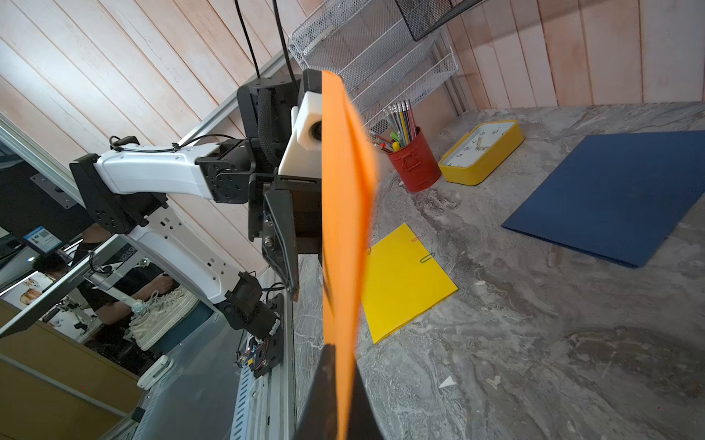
Q: left or right to line up w/ the dark blue sheet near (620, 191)?
A: Right.
Q: Depth estimate for the yellow document, please. (in cm)
A: Approximately 42.5 cm.
Q: Where's the yellow document relative to the claw, left or right?
A: Right.
Q: Give the along-axis distance from the fingertip plane to the dark blue sheet. (in cm)
A: Approximately 23.5 cm.
